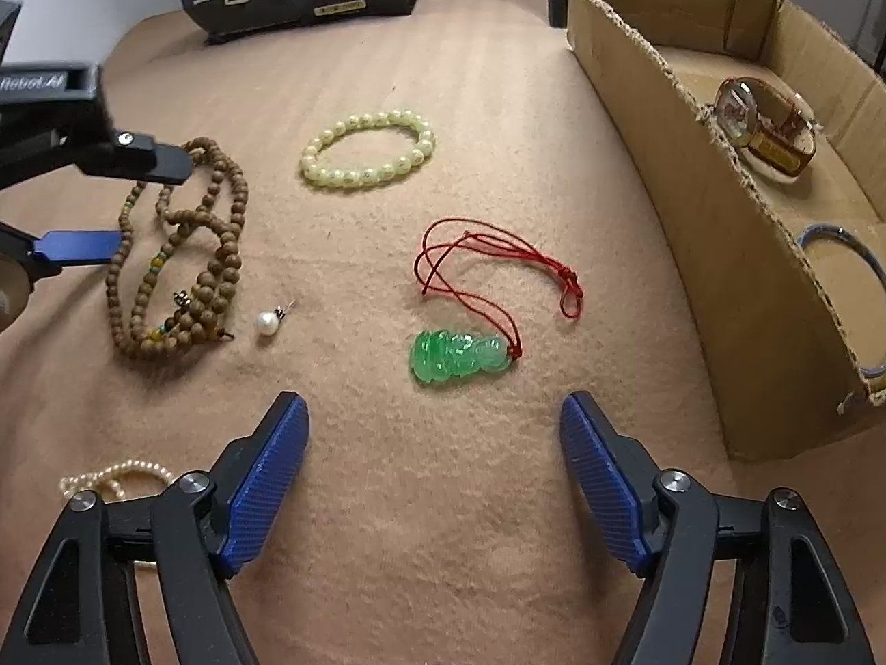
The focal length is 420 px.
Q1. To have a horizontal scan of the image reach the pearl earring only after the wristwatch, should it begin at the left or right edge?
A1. right

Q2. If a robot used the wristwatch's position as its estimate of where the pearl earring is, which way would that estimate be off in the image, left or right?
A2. right

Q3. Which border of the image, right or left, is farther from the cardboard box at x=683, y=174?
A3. left

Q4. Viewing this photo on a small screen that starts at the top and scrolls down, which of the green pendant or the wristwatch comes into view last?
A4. the green pendant

